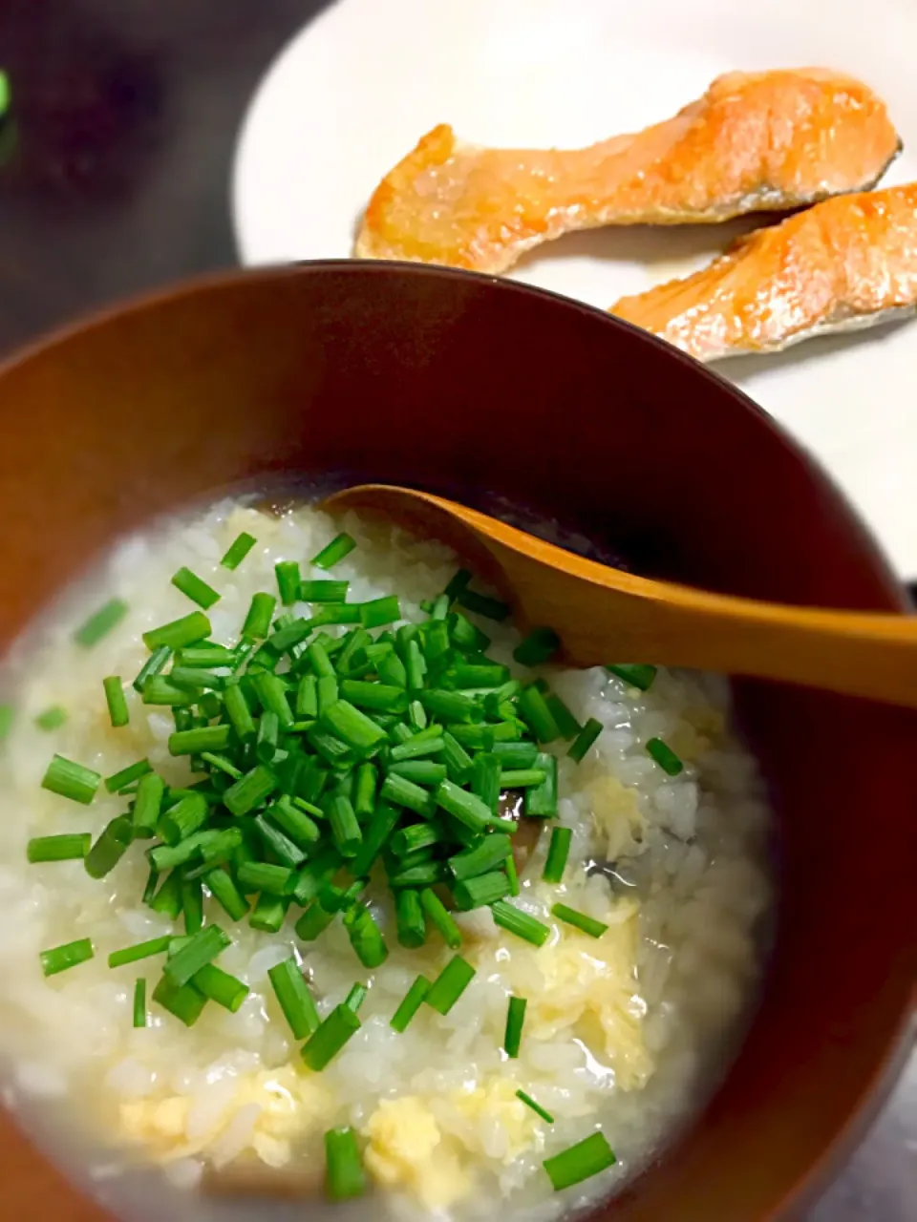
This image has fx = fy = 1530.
Is the chopped green onion at x=295, y=998 the larger one, or is the grilled salmon fillet at x=634, y=171? Use a full sentence.
In the comparison of the chopped green onion at x=295, y=998 and the grilled salmon fillet at x=634, y=171, the larger is the grilled salmon fillet.
Find the distance between the chopped green onion at x=295, y=998 and the camera. (in cm) Use a full sentence.
The estimated depth of the chopped green onion at x=295, y=998 from the camera is 23.3 cm.
Please tell me the depth of the grilled salmon fillet at x=634, y=171 as seen from the camera. (in cm) Use a full sentence.
The picture puts the grilled salmon fillet at x=634, y=171 at a depth of 31.6 cm.
Looking at the chopped green onion at x=295, y=998, how wide is it? (in cm) Use a full sentence.
For the chopped green onion at x=295, y=998, the width is 0.5 cm.
